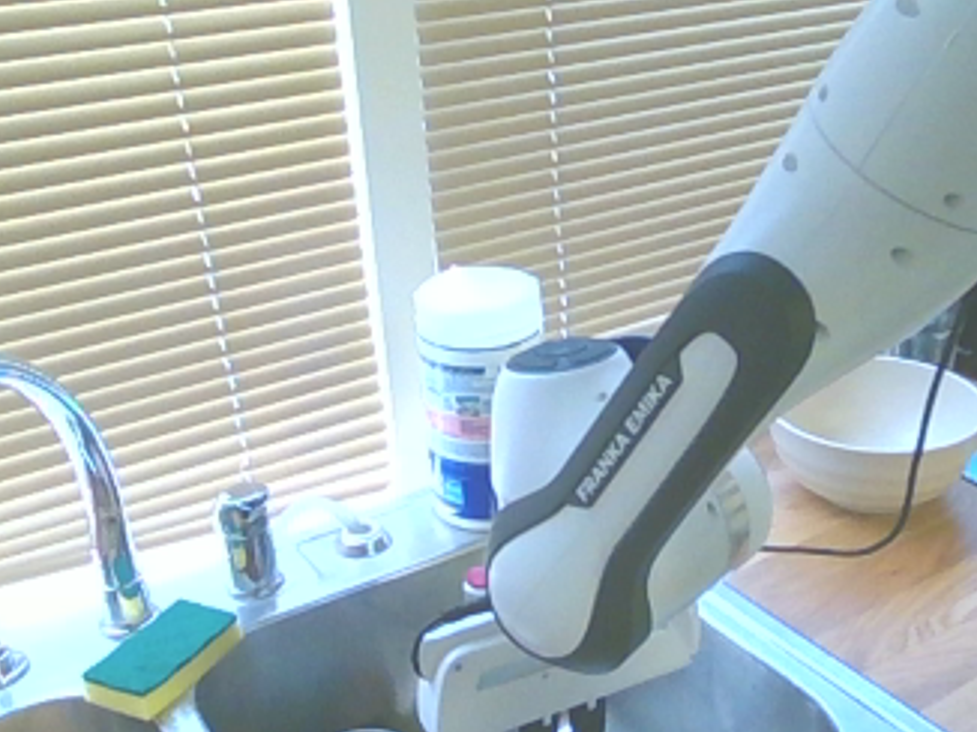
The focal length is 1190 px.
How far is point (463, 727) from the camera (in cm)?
75.7
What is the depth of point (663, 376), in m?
0.534
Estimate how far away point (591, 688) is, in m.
0.797
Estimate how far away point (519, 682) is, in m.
0.767
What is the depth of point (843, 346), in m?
0.514
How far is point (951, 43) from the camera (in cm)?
44.7
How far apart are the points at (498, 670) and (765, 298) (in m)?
0.360
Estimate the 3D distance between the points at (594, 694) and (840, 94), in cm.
46.6
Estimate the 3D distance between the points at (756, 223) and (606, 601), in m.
0.197
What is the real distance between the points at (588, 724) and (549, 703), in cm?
5.0
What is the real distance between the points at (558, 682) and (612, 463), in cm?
27.7
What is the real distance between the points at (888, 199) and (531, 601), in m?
0.261
